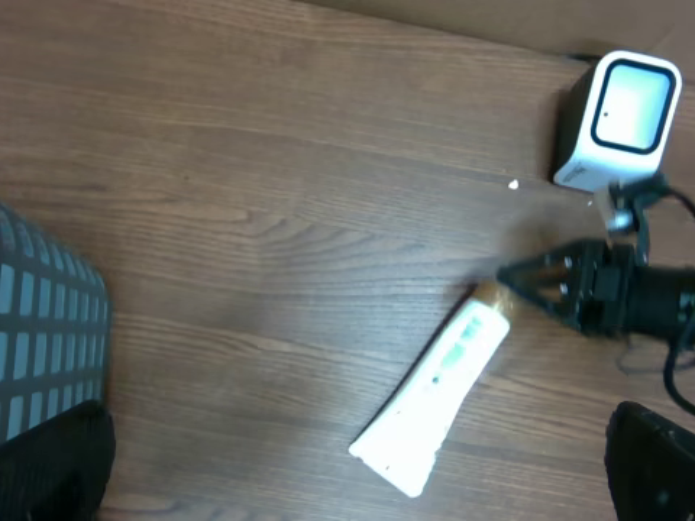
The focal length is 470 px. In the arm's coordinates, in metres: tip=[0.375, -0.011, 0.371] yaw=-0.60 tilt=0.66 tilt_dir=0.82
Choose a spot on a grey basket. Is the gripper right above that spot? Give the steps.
Grey basket: pixel (0, 310)
Going straight down, the gripper lands at: (307, 368)
Offset right in the image ≈ -0.166 m
Offset up in the image ≈ 0.035 m
Image right, in the arm's axes = (cos(yaw), sin(yaw)) = (cos(-0.60), sin(-0.60)) = (0.825, -0.565)
Image up, in the arm's axes = (-sin(yaw), cos(yaw)) = (0.565, 0.825)
Move = offset right × image right + offset up × image up = -0.166 × (0.825, -0.565) + 0.035 × (0.565, 0.825) = (-0.117, 0.123) m
Target = tip + move = (0.375, -0.011) + (-0.117, 0.123) = (0.258, 0.112) m
Distance to move = √((-0.117)² + 0.123²) = 0.170 m
Lined up (within 0.02 m)? 0.170 ≥ 0.02, so no
